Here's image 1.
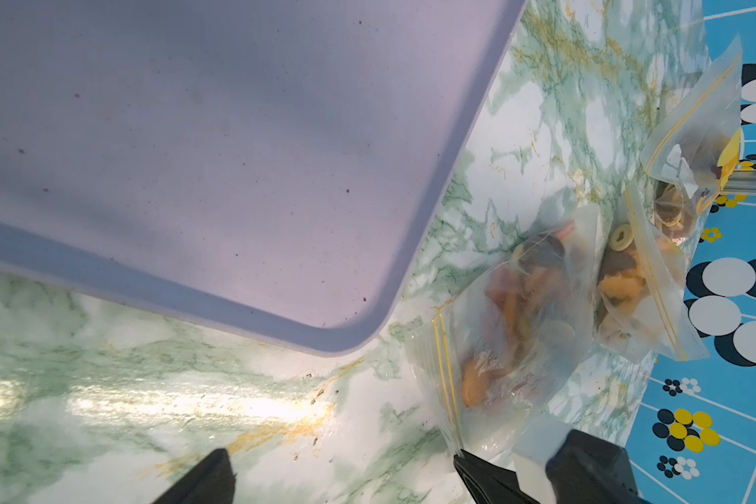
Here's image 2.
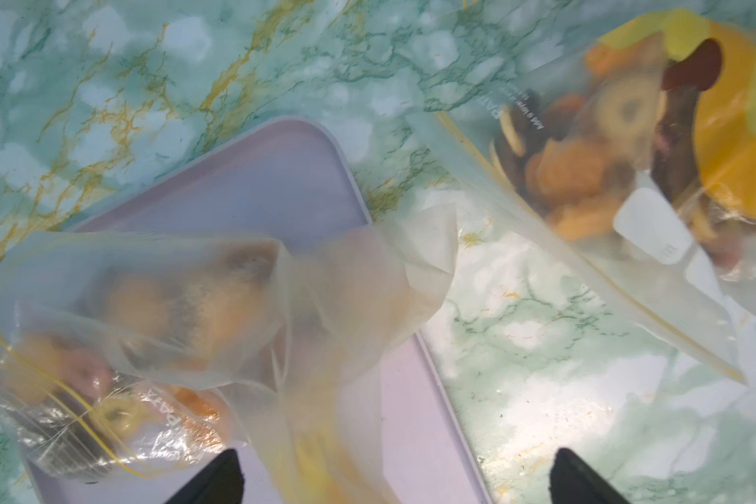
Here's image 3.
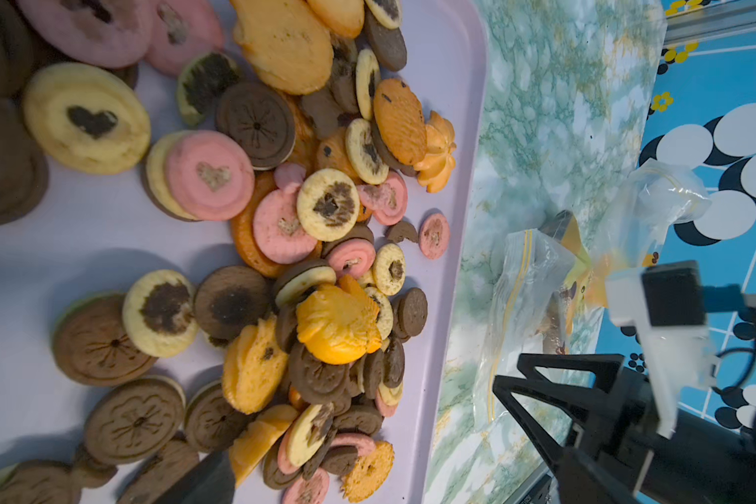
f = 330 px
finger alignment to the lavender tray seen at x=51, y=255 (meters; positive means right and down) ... (-0.114, -0.044)
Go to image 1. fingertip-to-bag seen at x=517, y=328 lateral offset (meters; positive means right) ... +0.113
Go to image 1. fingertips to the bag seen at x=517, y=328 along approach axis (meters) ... 0.180
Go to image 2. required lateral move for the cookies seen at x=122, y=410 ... left
